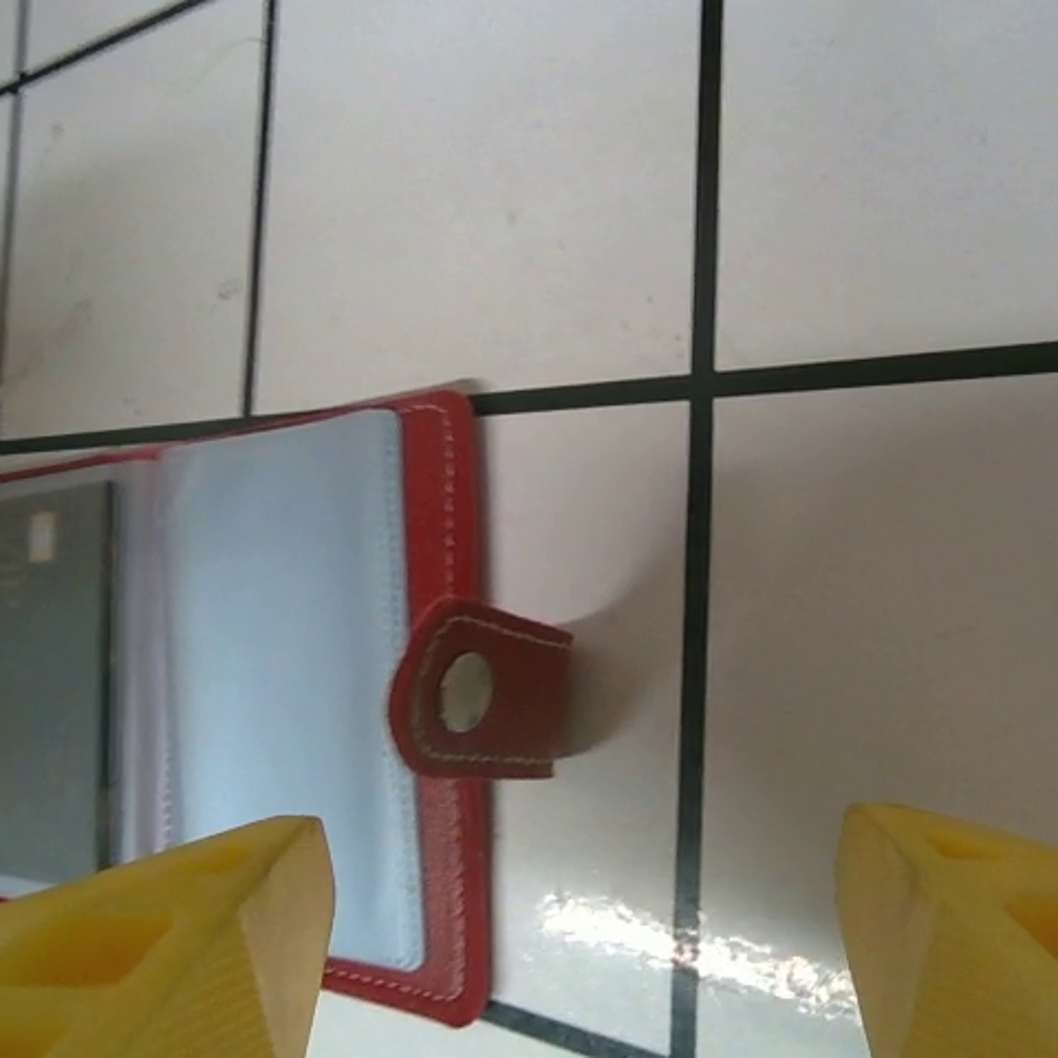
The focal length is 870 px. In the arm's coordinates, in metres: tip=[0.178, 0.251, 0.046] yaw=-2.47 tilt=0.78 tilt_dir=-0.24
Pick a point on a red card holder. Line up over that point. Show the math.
Red card holder: at (477, 660)
Going straight down, the gripper lands at: (713, 803)
Offset right in the image ≈ -0.026 m
Offset up in the image ≈ 0.021 m
Image right, in the arm's axes = (cos(yaw), sin(yaw)) = (cos(-2.47), sin(-2.47)) = (-0.783, -0.622)
Image up, in the arm's axes = (-sin(yaw), cos(yaw)) = (0.622, -0.783)
Move = offset right × image right + offset up × image up = -0.026 × (-0.783, -0.622) + 0.021 × (0.622, -0.783) = (0.033, 0.000) m
New position = tip + move = (0.178, 0.251) + (0.033, 0.000) = (0.211, 0.251) m
Length of the move = √(0.033² + 0.000²) = 0.033 m
Lined up already (within 0.02 m)? 0.033 ≥ 0.02, so no
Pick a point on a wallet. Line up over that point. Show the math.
Wallet: at (232, 629)
Going straight down, the gripper lands at: (713, 803)
Offset right in the image ≈ -0.095 m
Offset up in the image ≈ 0.027 m
Image right, in the arm's axes = (cos(yaw), sin(yaw)) = (cos(-2.47), sin(-2.47)) = (-0.783, -0.622)
Image up, in the arm's axes = (-sin(yaw), cos(yaw)) = (0.622, -0.783)
Move = offset right × image right + offset up × image up = -0.095 × (-0.783, -0.622) + 0.027 × (0.622, -0.783) = (0.091, 0.038) m
New position = tip + move = (0.178, 0.251) + (0.091, 0.038) = (0.269, 0.289) m
Length of the move = √(0.091² + 0.038²) = 0.099 m
Lined up already (within 0.02 m)? 0.099 ≥ 0.02, so no
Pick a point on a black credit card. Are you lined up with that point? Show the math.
Black credit card: at (40, 827)
Going straight down, the gripper lands at: (713, 803)
Offset right in the image ≈ -0.158 m
Offset up in the image ≈ -0.017 m
Image right, in the arm's axes = (cos(yaw), sin(yaw)) = (cos(-2.47), sin(-2.47)) = (-0.783, -0.622)
Image up, in the arm's axes = (-sin(yaw), cos(yaw)) = (0.622, -0.783)
Move = offset right × image right + offset up × image up = -0.158 × (-0.783, -0.622) + (-0.017) × (0.622, -0.783) = (0.113, 0.112) m
New position = tip + move = (0.178, 0.251) + (0.113, 0.112) = (0.291, 0.363) m
Length of the move = √(0.113² + 0.112²) = 0.159 m
Lined up (within 0.02 m)? 0.159 ≥ 0.02, so no
